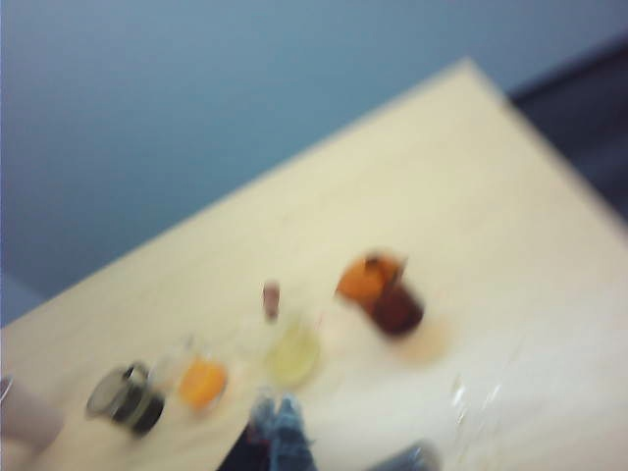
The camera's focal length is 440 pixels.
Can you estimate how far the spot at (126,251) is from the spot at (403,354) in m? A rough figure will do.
About 2.3 m

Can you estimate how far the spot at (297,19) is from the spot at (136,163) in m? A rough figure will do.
About 1.0 m

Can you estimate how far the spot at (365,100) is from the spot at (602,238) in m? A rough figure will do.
About 1.6 m

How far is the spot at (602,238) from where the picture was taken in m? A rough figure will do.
About 0.4 m

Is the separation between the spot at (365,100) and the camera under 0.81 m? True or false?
False

